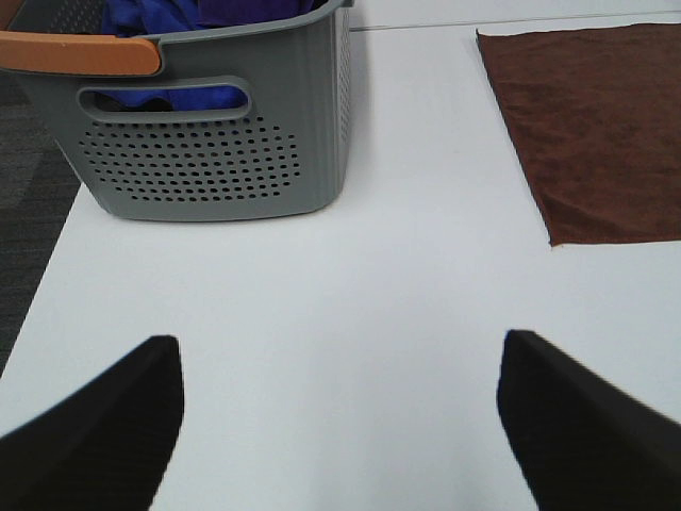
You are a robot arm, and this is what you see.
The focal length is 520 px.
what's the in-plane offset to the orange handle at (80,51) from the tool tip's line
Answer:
left by 160 mm and up by 60 mm
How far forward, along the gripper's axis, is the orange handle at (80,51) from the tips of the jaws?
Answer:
255 mm
